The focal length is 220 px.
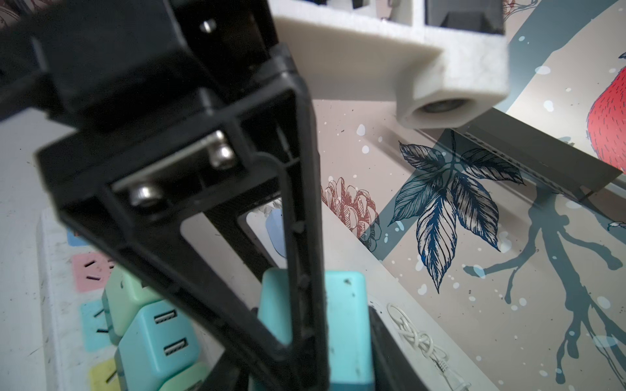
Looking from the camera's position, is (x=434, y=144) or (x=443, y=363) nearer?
(x=443, y=363)

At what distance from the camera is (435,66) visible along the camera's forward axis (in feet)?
0.232

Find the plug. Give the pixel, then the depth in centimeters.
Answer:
(349, 321), 7.5 centimeters

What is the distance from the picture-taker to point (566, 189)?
1.129ft

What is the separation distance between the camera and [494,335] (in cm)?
48.9

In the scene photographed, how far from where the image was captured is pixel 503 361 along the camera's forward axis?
1.565 ft

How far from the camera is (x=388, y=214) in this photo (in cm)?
63.3

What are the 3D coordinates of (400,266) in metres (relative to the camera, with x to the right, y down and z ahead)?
(0.242, 0.192, 0.603)

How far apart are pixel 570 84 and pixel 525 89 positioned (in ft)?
0.227

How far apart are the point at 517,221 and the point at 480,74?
58.6 cm

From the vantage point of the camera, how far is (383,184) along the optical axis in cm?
64.7

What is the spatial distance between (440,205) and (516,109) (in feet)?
0.839

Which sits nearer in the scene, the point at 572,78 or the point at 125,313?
the point at 125,313

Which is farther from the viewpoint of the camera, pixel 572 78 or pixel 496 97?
pixel 572 78

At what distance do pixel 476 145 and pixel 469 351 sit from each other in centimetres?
45.4

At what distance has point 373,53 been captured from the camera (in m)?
0.068

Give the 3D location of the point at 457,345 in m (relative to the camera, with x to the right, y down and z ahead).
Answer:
(0.324, 0.322, 0.489)

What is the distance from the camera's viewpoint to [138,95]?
45mm
